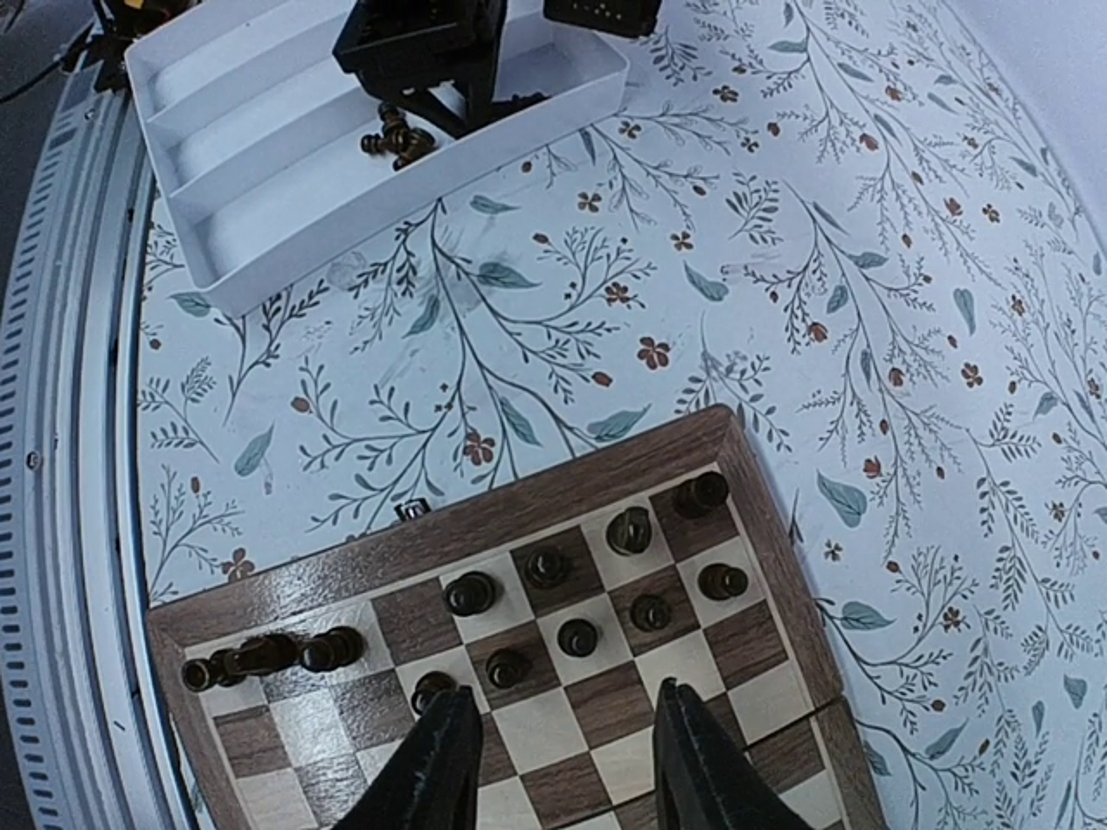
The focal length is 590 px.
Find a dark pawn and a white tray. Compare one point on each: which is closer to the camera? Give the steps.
Dark pawn: at (471, 595), depth ≈ 21.7 cm
White tray: at (255, 121), depth ≈ 31.6 cm
Comparison: 21.7 < 31.6
Closer to the camera: dark pawn
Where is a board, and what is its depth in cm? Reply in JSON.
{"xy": [286, 747], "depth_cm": 20.4}
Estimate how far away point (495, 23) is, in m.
0.237
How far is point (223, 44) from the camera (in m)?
0.340
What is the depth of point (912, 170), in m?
0.332
